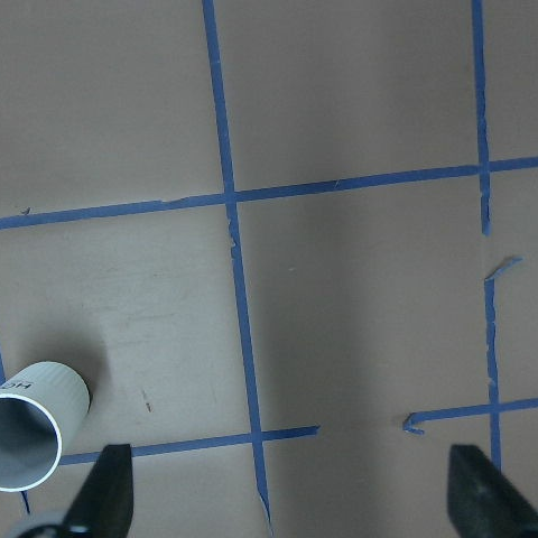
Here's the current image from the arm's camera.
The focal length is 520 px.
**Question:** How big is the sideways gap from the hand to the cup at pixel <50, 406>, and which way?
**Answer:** For the cup at pixel <50, 406>: 170 mm left.

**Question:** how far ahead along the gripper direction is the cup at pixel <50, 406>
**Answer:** 246 mm from the fingertips.

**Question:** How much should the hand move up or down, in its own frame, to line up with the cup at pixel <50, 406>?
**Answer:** It's 79 mm down.

